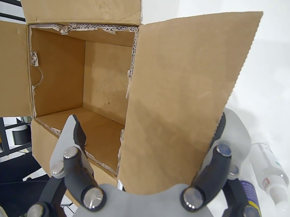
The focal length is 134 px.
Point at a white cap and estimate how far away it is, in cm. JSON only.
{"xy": [278, 194], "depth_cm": 15.1}
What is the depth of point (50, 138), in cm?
30.3
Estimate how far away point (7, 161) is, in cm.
75.4
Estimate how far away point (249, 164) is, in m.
0.27
